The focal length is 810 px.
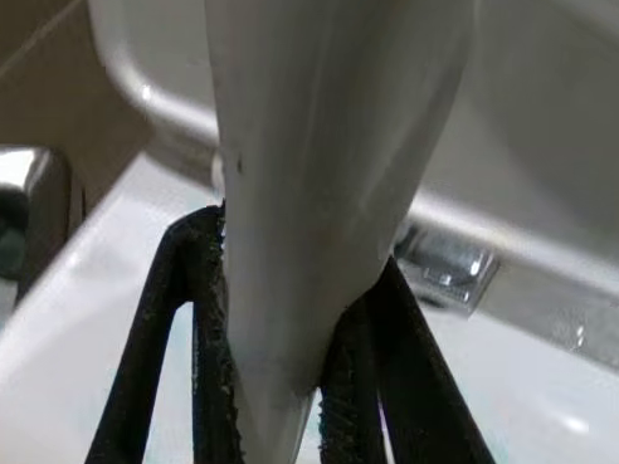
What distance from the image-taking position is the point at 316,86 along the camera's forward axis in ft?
0.232

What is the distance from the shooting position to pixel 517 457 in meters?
0.236

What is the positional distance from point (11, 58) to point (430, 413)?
591 millimetres

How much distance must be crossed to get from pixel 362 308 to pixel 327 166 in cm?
2.8

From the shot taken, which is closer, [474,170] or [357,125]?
[357,125]

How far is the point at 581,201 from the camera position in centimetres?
21.2

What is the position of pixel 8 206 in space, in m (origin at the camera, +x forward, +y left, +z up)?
(0.515, 0.201, 0.017)

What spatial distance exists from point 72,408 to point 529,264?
0.150 m

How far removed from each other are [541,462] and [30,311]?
17.9 cm

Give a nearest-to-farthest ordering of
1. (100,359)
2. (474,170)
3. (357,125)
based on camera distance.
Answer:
(357,125)
(474,170)
(100,359)

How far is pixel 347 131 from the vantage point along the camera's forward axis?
75 millimetres

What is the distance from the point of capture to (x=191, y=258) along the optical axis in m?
0.110

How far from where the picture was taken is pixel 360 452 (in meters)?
0.085

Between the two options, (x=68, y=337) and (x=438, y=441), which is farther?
(x=68, y=337)

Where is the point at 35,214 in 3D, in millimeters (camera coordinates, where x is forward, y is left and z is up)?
(484, 171, 11)

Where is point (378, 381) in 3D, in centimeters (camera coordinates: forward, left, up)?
(9.4, -0.7, -1.7)

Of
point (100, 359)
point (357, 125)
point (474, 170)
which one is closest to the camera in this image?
point (357, 125)

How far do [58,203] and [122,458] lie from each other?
42.4 cm

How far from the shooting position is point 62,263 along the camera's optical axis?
0.298 metres

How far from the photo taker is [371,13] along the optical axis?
6.6cm

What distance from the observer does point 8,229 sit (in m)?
0.537

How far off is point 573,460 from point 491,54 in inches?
4.53

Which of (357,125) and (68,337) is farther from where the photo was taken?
(68,337)
